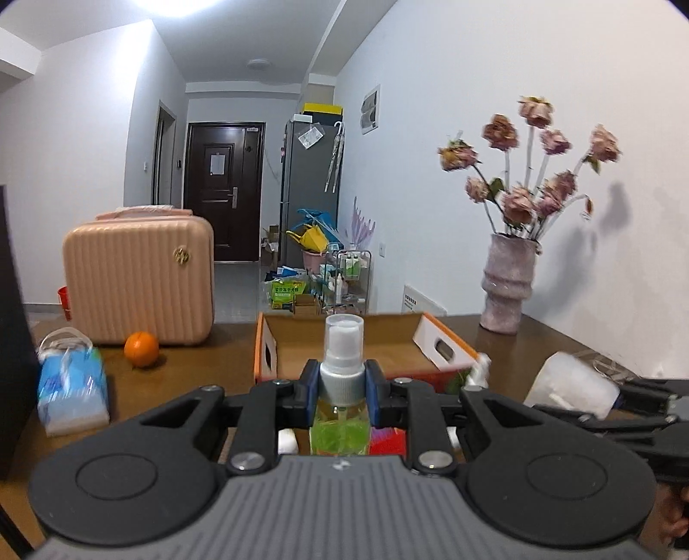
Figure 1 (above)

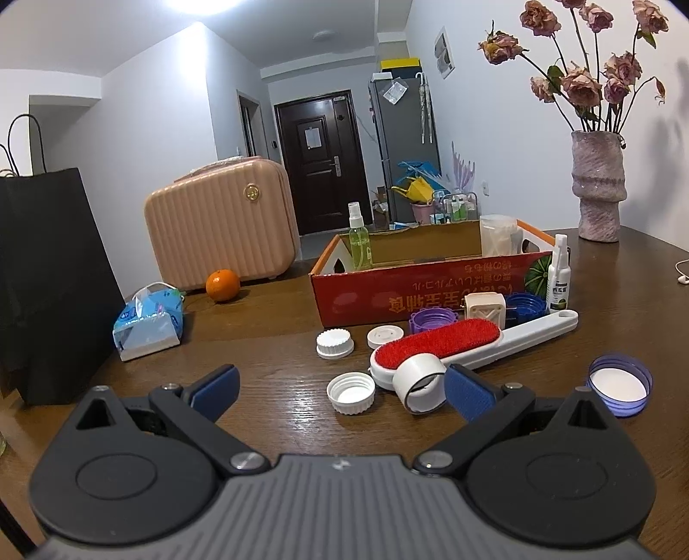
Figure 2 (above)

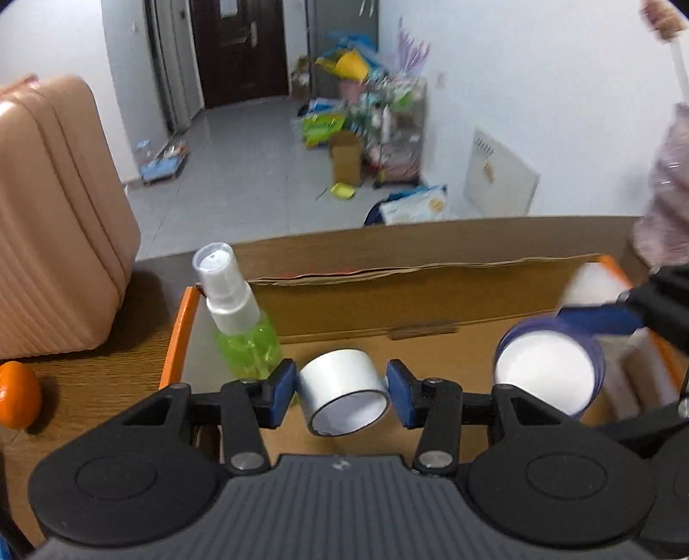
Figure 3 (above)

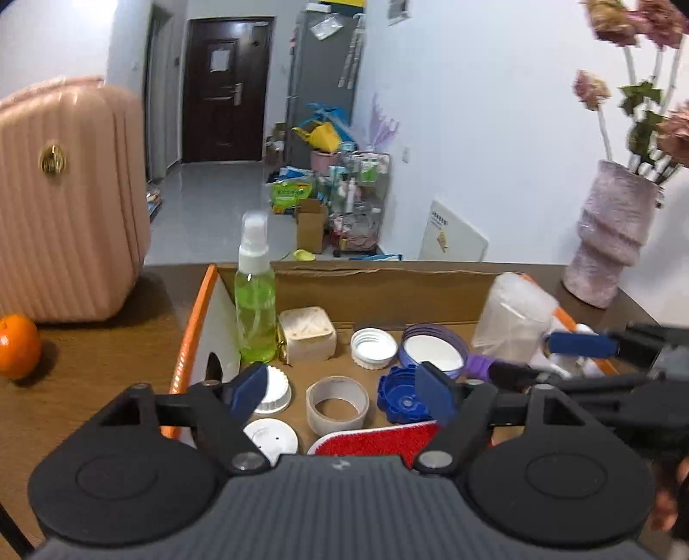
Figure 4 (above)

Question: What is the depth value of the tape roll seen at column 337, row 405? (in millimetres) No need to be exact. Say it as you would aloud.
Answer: two hundred thirty-two millimetres

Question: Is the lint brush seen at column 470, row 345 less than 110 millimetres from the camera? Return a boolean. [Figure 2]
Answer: false

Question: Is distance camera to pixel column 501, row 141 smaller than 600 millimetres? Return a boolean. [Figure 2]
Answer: false

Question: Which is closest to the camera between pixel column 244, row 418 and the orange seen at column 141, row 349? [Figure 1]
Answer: pixel column 244, row 418

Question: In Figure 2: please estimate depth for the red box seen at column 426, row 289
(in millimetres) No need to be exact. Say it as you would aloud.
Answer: three hundred sixty-five millimetres

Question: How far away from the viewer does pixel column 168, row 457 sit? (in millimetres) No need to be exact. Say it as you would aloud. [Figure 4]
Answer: fifty-four millimetres

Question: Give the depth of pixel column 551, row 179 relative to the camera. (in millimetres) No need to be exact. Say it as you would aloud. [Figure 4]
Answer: seven hundred thirty-eight millimetres

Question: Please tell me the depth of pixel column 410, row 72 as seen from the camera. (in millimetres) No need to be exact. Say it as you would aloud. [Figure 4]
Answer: one thousand four hundred seventy-one millimetres

